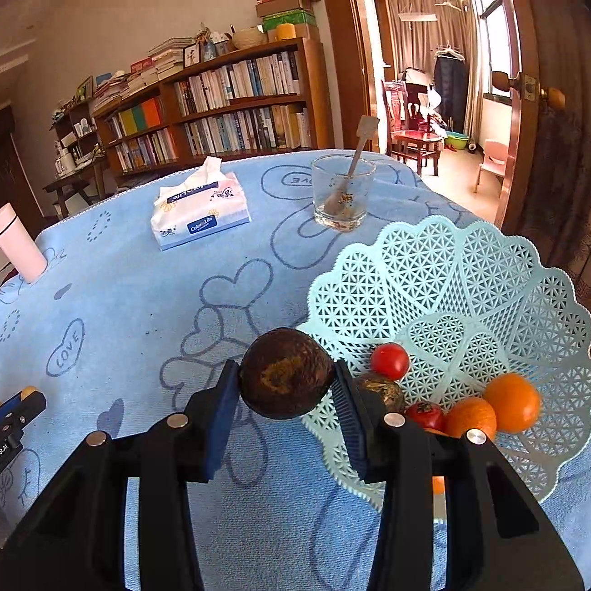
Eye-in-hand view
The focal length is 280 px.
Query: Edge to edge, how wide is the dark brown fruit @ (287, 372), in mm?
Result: 37 mm
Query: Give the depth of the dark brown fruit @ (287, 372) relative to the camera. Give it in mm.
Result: 107 mm
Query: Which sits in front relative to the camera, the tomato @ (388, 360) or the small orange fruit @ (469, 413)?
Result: the small orange fruit
